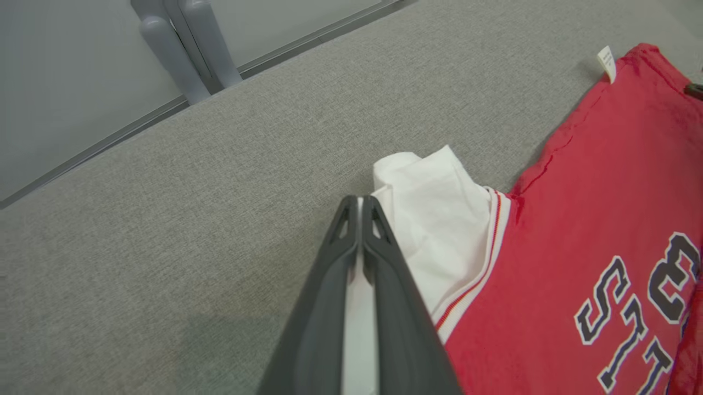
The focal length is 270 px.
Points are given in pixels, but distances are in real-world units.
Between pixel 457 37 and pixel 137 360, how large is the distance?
1.121ft

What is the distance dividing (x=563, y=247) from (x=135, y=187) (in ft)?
0.97

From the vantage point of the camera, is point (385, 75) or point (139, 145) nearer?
point (139, 145)

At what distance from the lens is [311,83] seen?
219 millimetres

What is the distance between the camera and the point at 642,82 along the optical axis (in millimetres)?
258

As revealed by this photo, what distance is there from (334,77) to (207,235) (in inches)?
6.07

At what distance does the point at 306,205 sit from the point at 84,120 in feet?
1.56

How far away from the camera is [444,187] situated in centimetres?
16.7

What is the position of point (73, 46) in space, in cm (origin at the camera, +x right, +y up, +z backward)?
(-36.1, 18.4, -32.3)

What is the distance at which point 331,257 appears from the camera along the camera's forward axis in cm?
7.8

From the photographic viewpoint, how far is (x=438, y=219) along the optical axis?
0.547ft

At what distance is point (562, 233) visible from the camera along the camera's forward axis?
19.0cm

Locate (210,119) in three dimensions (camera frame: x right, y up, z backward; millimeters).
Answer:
(-106, 52, -200)

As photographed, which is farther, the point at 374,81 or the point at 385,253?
the point at 374,81

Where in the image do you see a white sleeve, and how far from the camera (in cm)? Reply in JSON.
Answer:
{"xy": [434, 219], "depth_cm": 16.6}

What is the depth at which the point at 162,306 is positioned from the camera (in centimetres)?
14.4

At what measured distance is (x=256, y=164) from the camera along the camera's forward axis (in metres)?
0.18

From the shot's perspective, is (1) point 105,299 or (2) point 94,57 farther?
(2) point 94,57
